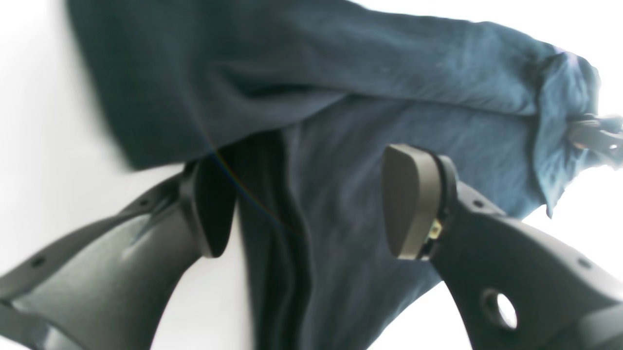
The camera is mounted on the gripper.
Would you say the point at 426,200 lies more than 0.05 meters from where the camera is? -> Yes
What distance separates the point at 427,194 from the camera? -> About 0.078 meters
How far is the point at 426,200 away from the point at 427,194? -> About 0.002 meters
